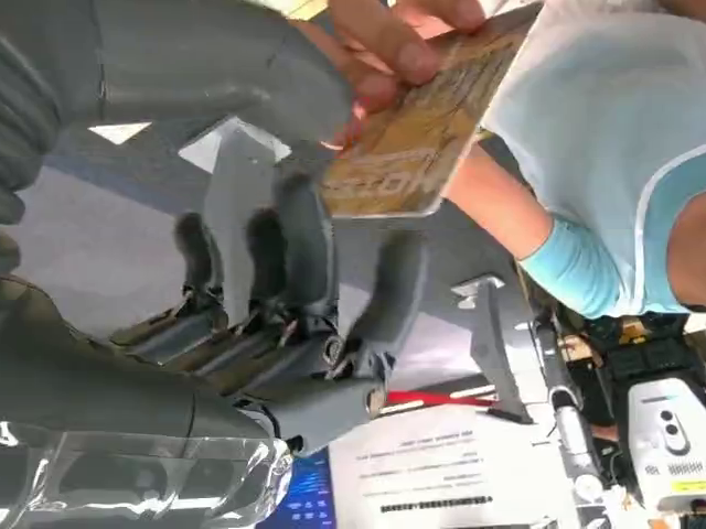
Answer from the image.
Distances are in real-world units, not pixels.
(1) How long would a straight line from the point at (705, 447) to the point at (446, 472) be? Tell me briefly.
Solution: Straight line: 4.78 m.
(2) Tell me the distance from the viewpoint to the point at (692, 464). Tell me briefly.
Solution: The camera is 1.31 m from the point at (692, 464).
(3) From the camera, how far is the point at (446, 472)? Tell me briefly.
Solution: Depth: 5.65 m.
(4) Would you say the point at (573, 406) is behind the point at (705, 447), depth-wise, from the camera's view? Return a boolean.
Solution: true
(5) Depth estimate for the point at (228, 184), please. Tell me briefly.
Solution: About 1.58 m.
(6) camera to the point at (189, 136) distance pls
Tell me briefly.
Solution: Its depth is about 1.63 m.
